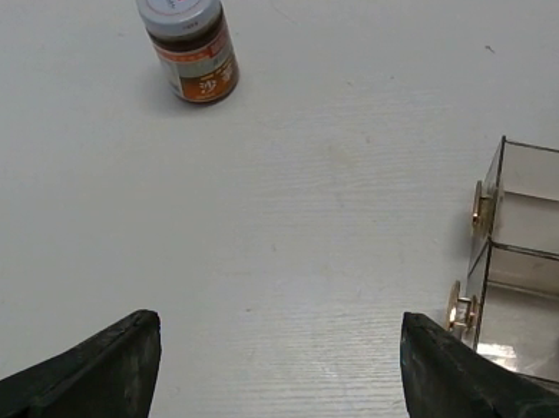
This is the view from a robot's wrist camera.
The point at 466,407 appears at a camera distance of 0.09 m.
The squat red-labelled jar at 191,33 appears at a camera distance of 0.43 m.
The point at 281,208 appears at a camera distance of 0.45 m.
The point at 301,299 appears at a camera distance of 0.41 m.
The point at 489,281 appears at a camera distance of 0.40 m.
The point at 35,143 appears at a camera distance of 0.50 m.
